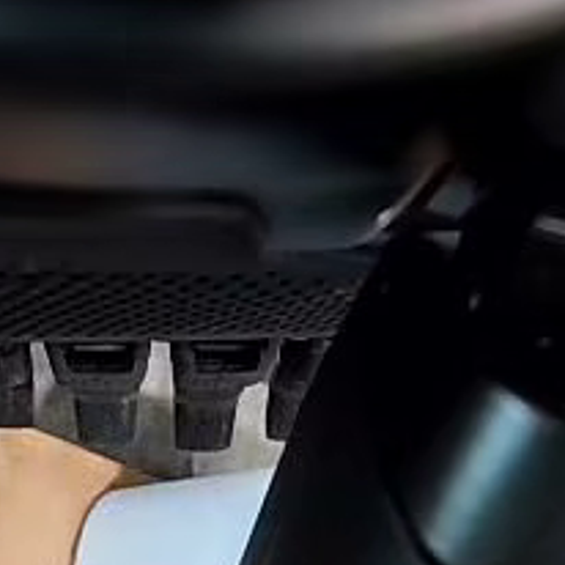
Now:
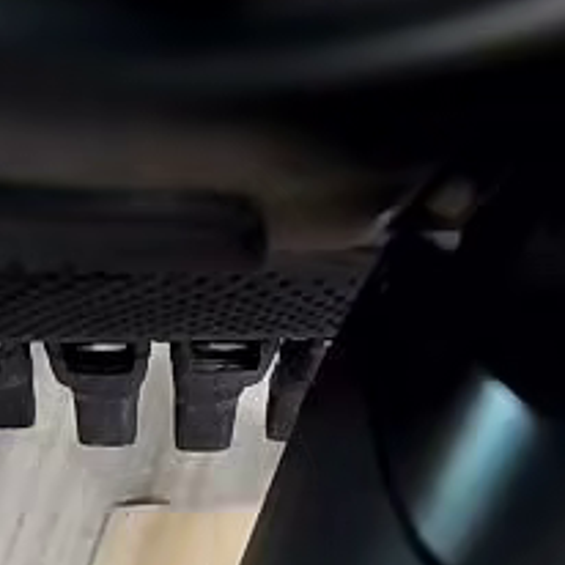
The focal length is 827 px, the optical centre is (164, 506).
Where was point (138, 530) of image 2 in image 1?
out of view
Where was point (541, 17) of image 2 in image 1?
on the gripper
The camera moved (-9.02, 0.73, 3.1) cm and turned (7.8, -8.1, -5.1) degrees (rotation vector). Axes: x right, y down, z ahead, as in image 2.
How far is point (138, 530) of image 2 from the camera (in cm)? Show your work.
Match in image 1: out of view, so can't triangulate
Estimated depth ~ 60.9 cm
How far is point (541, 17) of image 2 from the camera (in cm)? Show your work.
Match in image 1: it moves with the camera, so can't triangulate
Estimated depth ~ 4.5 cm
